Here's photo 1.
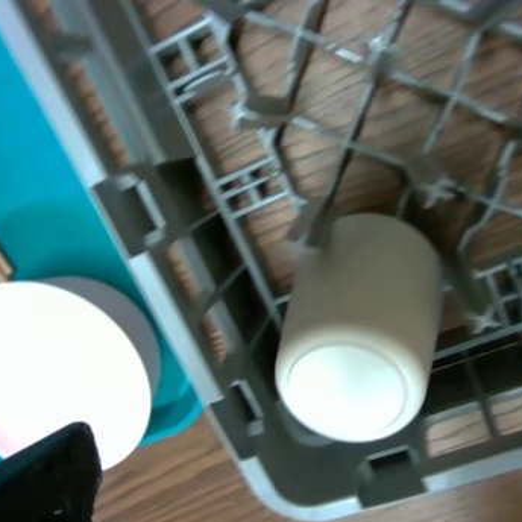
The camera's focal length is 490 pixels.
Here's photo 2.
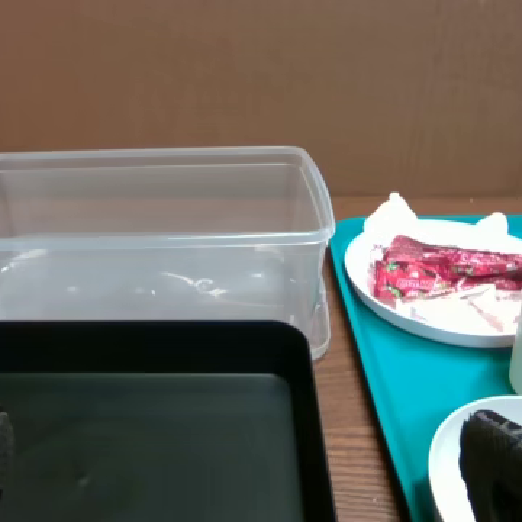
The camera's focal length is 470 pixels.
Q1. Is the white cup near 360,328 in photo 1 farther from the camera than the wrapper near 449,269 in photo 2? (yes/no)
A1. no

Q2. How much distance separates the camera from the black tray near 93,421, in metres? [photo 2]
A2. ~0.302 metres

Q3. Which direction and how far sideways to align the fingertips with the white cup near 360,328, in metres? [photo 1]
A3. right: 0.014 metres

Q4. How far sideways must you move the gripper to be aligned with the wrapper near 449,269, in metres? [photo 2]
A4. right: 0.174 metres

